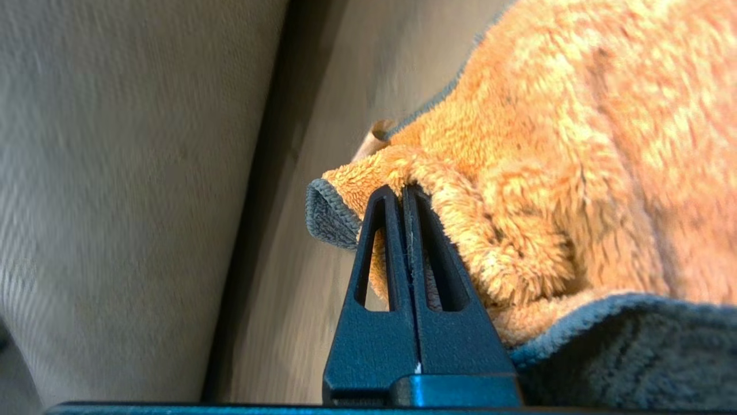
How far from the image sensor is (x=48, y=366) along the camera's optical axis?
0.821 ft

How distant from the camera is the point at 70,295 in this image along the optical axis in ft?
0.73

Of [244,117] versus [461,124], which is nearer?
[461,124]

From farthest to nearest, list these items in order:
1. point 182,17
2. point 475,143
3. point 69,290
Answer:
point 69,290, point 182,17, point 475,143

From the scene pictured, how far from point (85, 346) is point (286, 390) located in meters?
0.14

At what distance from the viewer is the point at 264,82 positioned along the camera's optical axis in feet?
0.77

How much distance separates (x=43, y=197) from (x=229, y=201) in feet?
0.32

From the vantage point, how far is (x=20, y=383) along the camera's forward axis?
0.850 feet

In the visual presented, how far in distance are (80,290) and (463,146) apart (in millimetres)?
239

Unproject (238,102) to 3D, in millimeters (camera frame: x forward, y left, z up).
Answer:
(227, 81, 68)

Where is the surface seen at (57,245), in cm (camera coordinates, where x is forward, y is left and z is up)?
(20.4, 17.4, -1.7)

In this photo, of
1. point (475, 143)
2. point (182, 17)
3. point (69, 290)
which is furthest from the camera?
point (69, 290)

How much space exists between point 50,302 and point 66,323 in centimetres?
2.0

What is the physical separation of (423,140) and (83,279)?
0.22 metres

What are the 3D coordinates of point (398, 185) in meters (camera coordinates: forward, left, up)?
(0.133, -0.010, 0.010)

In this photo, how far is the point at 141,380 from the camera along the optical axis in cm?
28.4

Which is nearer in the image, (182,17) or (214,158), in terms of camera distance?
(182,17)

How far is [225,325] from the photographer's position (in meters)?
0.29

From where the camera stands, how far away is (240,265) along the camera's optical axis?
276mm

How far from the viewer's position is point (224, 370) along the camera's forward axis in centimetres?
29.6

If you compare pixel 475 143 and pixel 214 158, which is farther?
pixel 214 158

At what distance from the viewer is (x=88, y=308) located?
0.23 metres

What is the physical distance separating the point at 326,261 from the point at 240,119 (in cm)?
11.1
